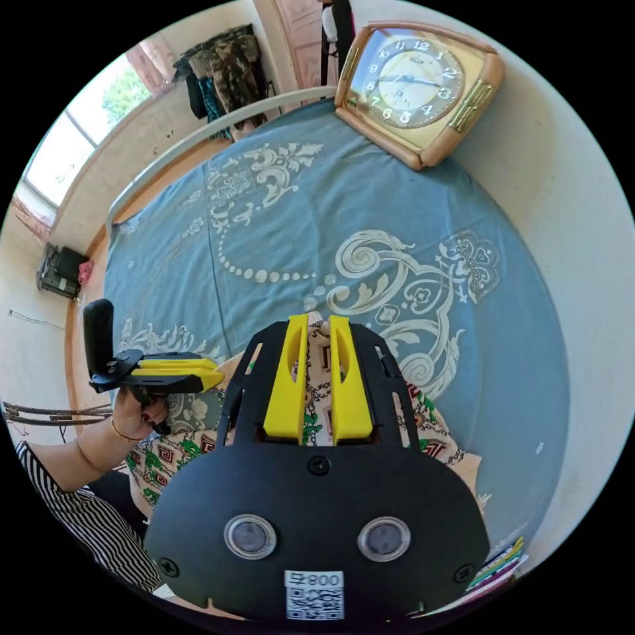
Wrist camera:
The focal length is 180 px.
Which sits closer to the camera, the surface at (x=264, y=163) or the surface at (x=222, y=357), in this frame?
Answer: The surface at (x=222, y=357)
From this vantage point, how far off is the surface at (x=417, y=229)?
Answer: ~26.3 cm
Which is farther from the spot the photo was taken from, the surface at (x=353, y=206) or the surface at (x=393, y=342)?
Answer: The surface at (x=353, y=206)
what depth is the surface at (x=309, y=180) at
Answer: ~31.0 cm
